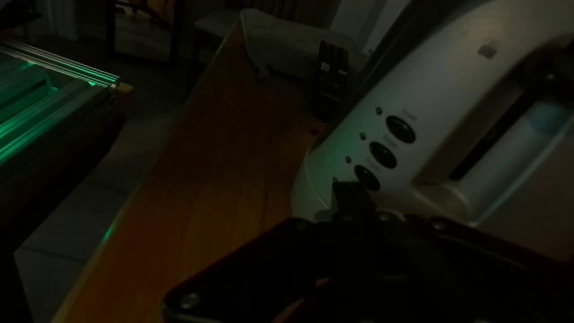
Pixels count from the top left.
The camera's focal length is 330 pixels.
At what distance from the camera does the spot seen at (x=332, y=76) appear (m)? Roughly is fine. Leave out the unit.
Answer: 0.39
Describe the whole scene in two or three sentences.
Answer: A dim, tilted view shows a pale appliance with dark oval buttons on a brown wooden surface, with a dark gripper in front of it. At the left, a piece of furniture or equipment catches green light above a tiled floor. A pale cloth-like item and a small dark object sit farther back.
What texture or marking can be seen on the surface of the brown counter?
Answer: Smooth, with faint wood grain
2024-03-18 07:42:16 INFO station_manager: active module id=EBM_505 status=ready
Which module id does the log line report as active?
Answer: EBM_505
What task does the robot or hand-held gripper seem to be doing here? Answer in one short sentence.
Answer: The gripper seems to be reaching toward a toaster, perhaps to operate it.
